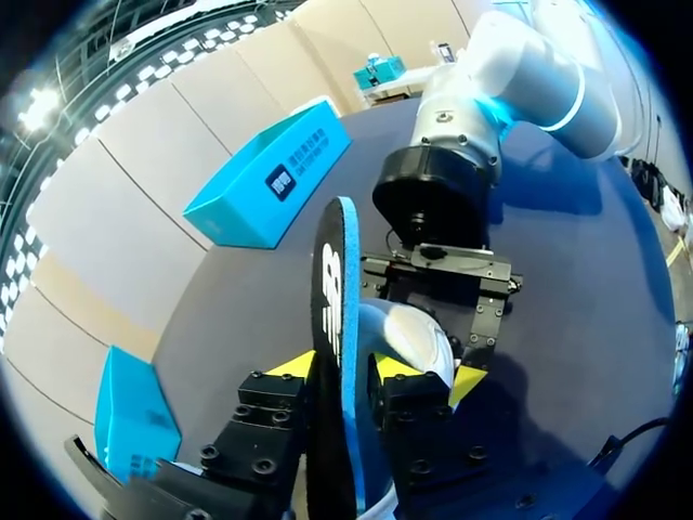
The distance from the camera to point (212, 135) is one hundred forty-eight centimetres.
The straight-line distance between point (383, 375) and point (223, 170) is sixty-seven centimetres.
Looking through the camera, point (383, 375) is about eight centimetres away.
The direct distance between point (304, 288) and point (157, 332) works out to one hundred seventy-six centimetres.
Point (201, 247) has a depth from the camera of one hundred fifty-nine centimetres.
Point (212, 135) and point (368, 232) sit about one hundred ninety-five centimetres from each other.
